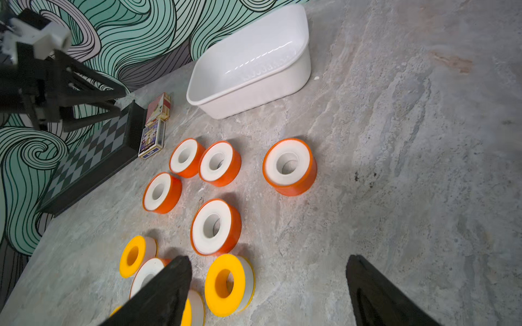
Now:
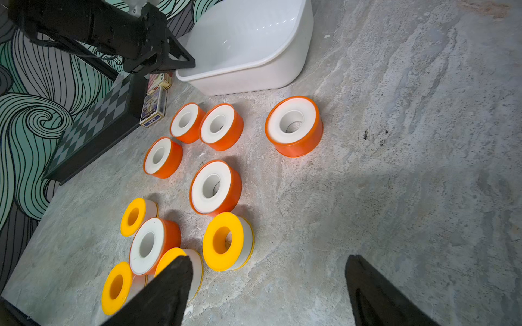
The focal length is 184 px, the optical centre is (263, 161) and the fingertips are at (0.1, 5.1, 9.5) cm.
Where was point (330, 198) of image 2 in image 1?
[327, 239]
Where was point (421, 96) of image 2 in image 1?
[404, 141]
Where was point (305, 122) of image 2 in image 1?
[300, 164]
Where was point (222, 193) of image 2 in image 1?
[223, 234]
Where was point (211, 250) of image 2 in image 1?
[213, 293]
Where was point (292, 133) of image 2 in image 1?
[288, 175]
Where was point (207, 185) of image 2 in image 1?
[207, 224]
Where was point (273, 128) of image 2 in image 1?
[270, 169]
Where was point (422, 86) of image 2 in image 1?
[404, 132]
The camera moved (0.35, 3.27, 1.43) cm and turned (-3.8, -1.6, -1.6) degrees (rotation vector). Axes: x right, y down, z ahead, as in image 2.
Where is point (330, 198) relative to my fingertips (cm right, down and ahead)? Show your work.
Same point in image 1: (327, 239)
Lens distortion: small, but non-square pixels can throw off triangulation
Estimated depth ≈ 19.1 cm
Right of the camera ≈ 6.9 cm
Down from the camera ≈ 3.6 cm
Offset = (right, down, depth) - fingertips = (6.9, 3.6, 19.1) - (0.1, 5.1, 9.5) = (6.8, -1.5, 9.6) cm
Between the fingers? no
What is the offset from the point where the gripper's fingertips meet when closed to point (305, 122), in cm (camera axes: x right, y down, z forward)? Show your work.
Same point in image 1: (300, 164)
Lens distortion: small, but non-square pixels can throw off triangulation
Estimated depth ≈ 21.3 cm
Right of the camera ≈ 4.9 cm
Down from the camera ≈ -4.2 cm
Offset = (right, down, depth) - fingertips = (4.9, -4.2, 21.3) - (0.1, 5.1, 9.5) = (4.8, -9.3, 11.8) cm
Between the fingers? no
